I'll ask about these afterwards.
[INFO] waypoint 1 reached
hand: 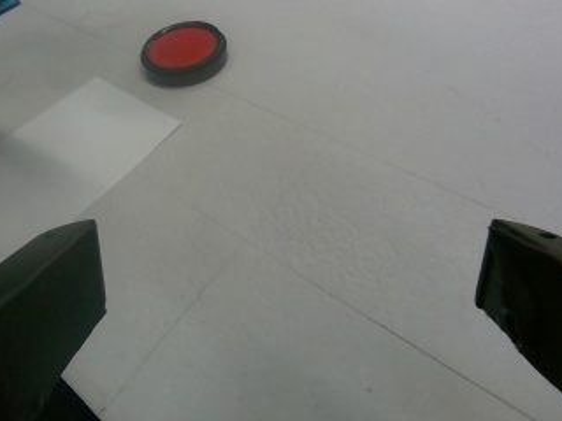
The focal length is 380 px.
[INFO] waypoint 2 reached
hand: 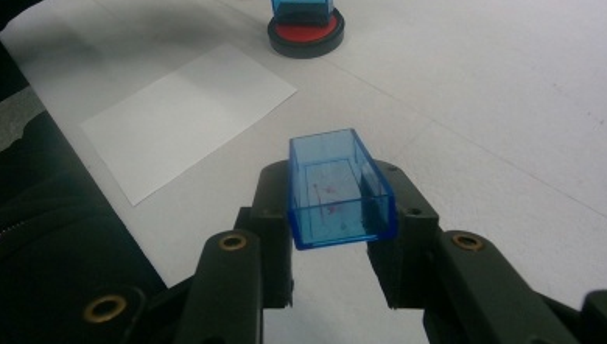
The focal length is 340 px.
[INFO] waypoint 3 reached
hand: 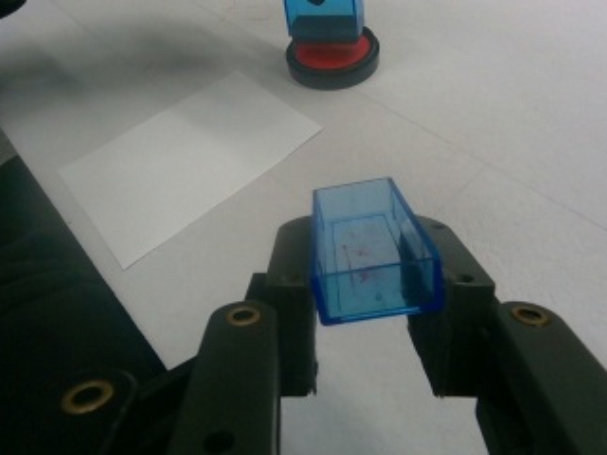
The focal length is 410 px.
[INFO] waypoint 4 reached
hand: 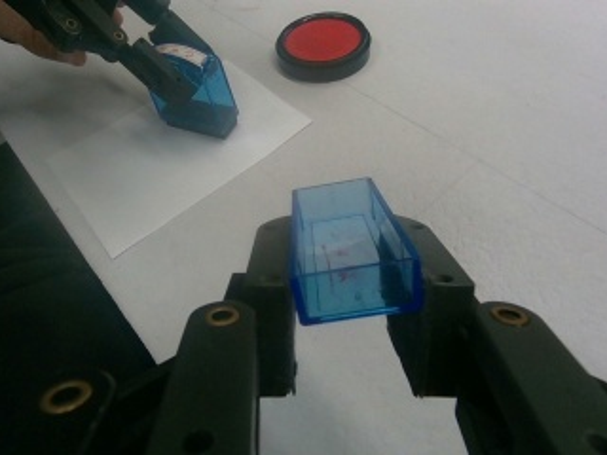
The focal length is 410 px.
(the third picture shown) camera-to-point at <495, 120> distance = 25 centimeters
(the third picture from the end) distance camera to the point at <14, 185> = 27 centimeters
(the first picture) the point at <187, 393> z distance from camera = 17 centimeters
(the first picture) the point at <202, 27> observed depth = 31 centimeters
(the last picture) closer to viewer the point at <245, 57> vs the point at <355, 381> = the point at <355, 381>
